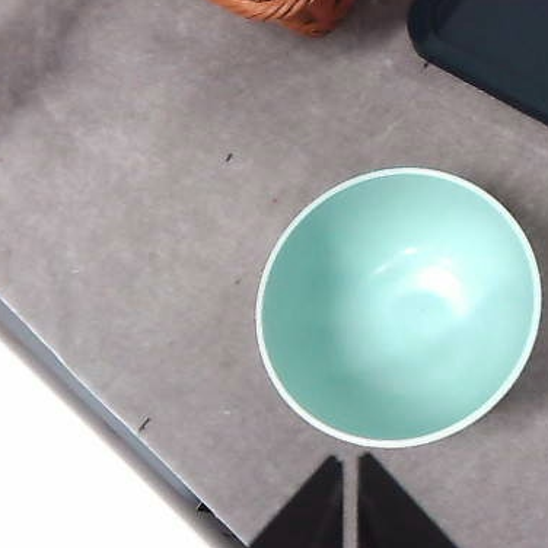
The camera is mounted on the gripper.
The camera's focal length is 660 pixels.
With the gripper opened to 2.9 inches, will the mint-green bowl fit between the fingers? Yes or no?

no

